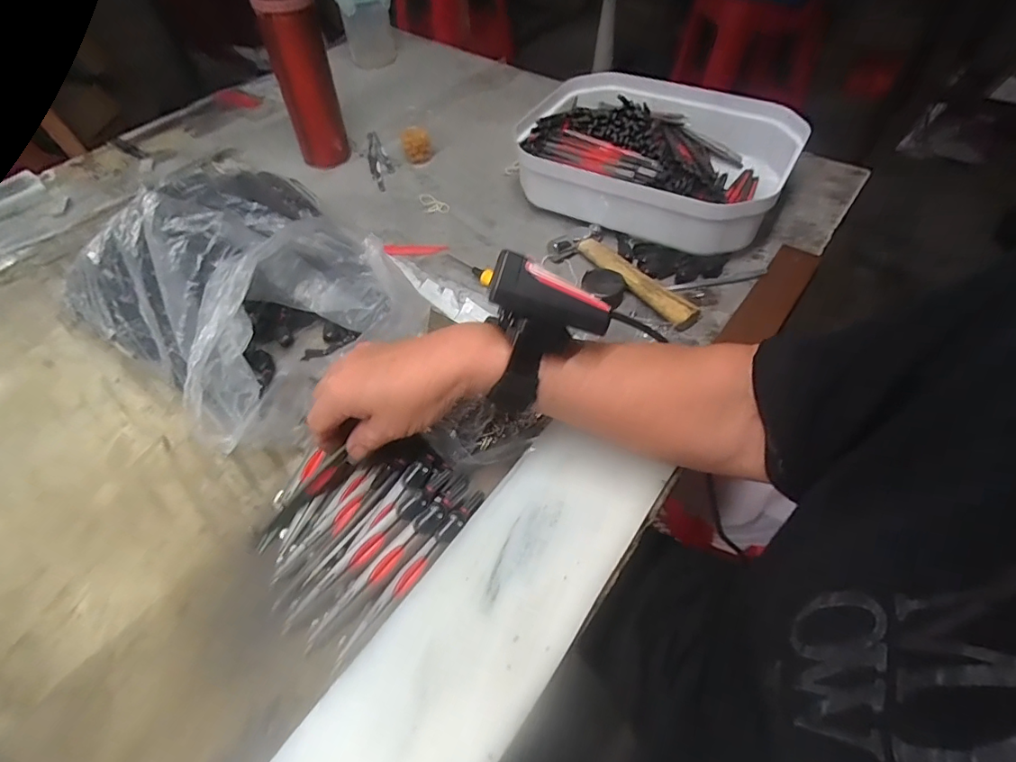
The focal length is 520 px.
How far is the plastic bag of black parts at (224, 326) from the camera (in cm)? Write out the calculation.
Endpoints: (86, 244), (302, 441)
Real size: about 24.2 cm
Size in pixels = sqrt((302 - 86)^2 + (441 - 244)^2) = 292 px
Distance = focal length * real size / size in pixels = 520 * 24.2 / 292 = 43.1 cm
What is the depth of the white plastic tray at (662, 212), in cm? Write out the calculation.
Endpoints: (515, 131), (783, 188)
Real size: about 29.9 cm
Size in pixels = sqrt((783 - 515)^2 + (188 - 131)^2) = 274 px
Distance = focal length * real size / size in pixels = 520 * 29.9 / 274 = 56.7 cm
